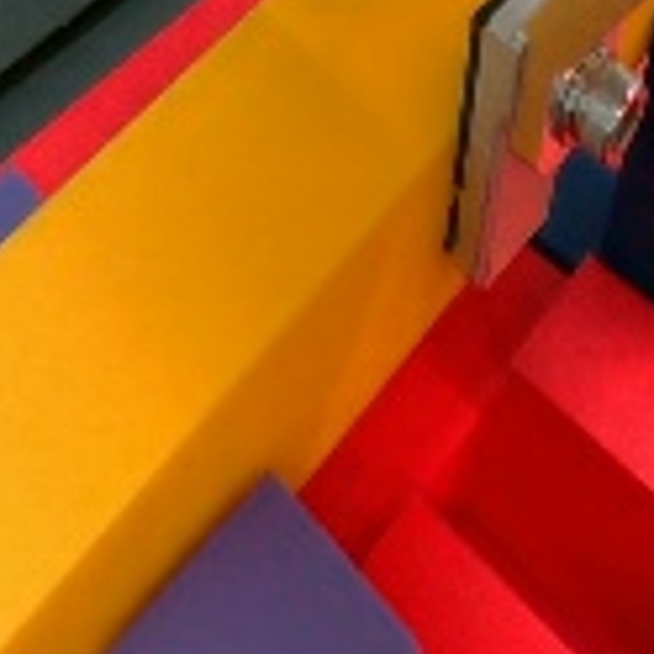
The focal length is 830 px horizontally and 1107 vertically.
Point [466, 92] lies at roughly 115 millimetres from the camera.
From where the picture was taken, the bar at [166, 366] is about 104 millimetres away.
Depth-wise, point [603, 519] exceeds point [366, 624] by 82 millimetres.
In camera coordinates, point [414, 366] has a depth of 205 millimetres.
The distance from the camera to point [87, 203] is 115 millimetres.
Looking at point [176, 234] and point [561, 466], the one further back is point [561, 466].
